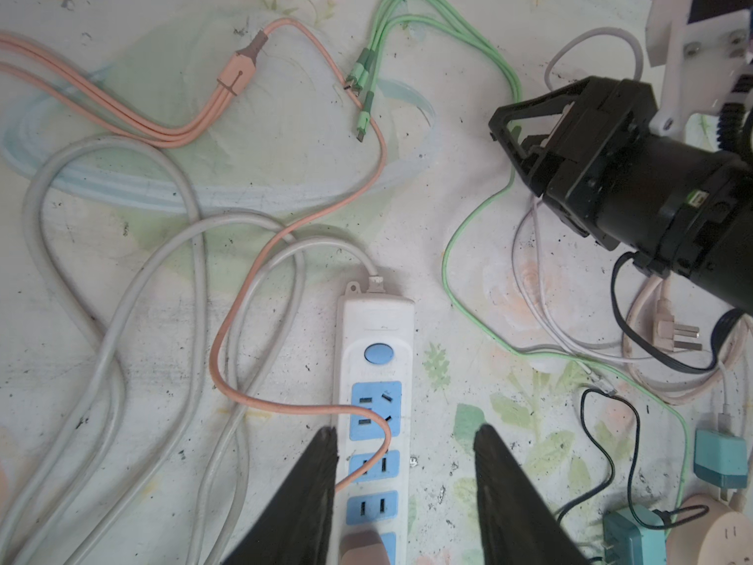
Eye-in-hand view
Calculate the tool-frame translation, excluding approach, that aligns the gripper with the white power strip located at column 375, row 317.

left by 2.0 cm, down by 4.5 cm

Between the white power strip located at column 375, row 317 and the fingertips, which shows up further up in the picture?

the white power strip located at column 375, row 317

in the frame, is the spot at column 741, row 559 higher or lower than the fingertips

lower

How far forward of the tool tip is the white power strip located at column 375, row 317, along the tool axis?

~12.2 cm

